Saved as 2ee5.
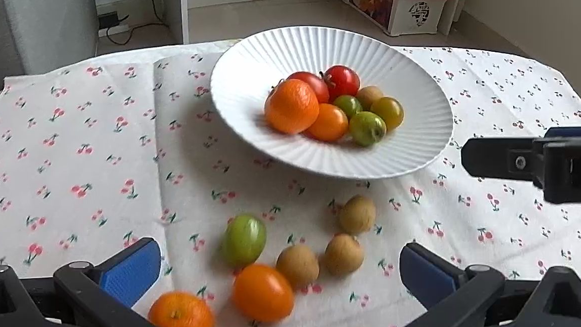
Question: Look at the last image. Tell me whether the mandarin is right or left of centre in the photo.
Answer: left

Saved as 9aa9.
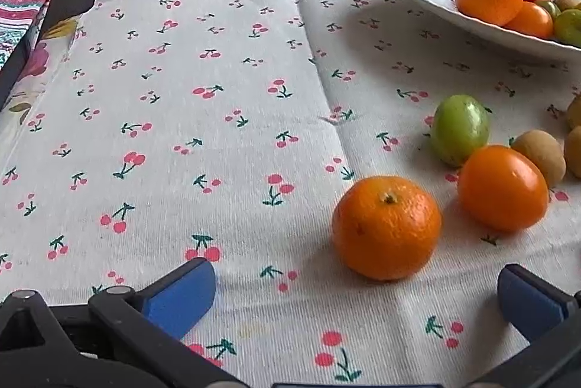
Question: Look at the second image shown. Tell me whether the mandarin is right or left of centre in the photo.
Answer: right

